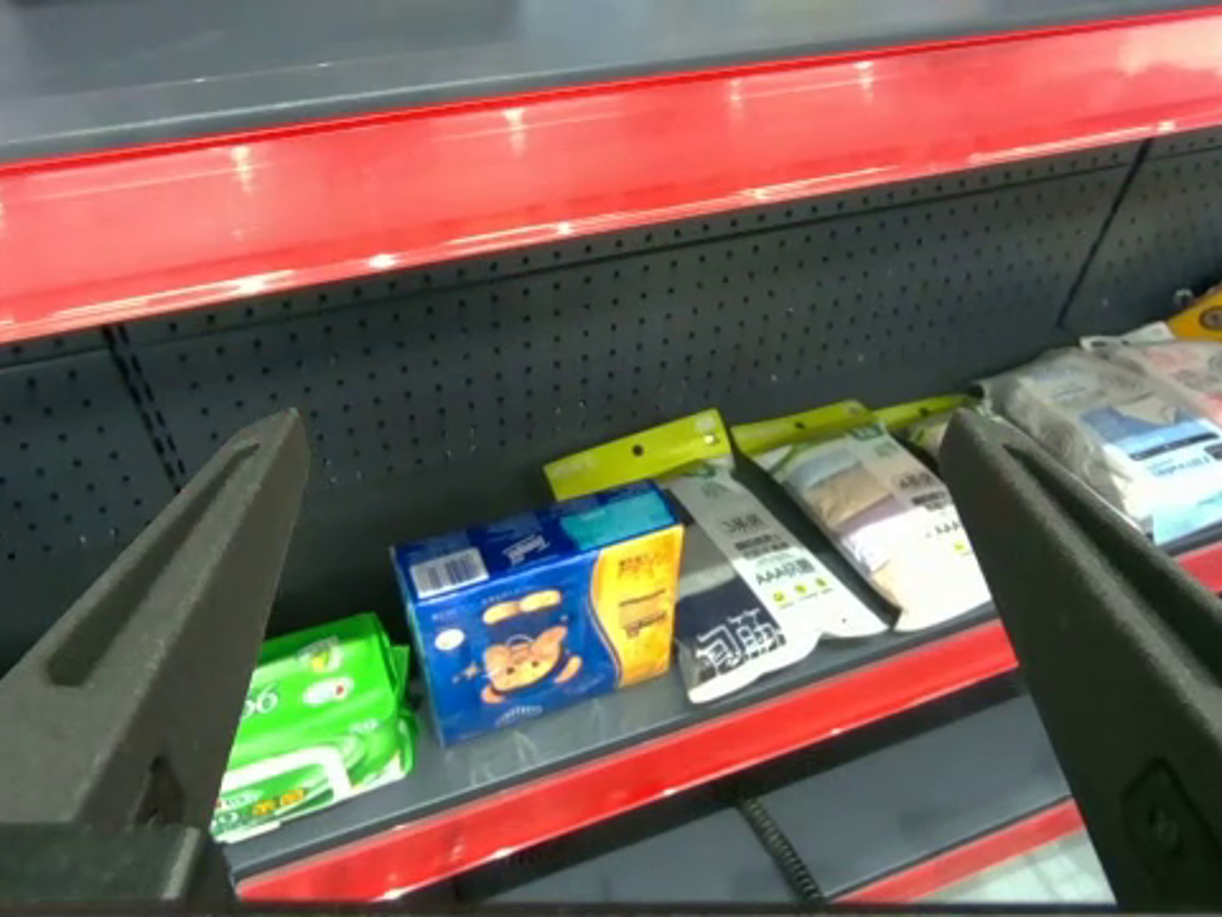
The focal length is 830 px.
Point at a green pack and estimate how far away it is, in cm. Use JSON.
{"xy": [327, 724], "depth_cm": 44.4}
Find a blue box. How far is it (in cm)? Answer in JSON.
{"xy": [535, 589], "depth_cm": 46.2}
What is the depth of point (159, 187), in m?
0.205
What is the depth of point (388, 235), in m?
0.226
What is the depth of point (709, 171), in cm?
24.9
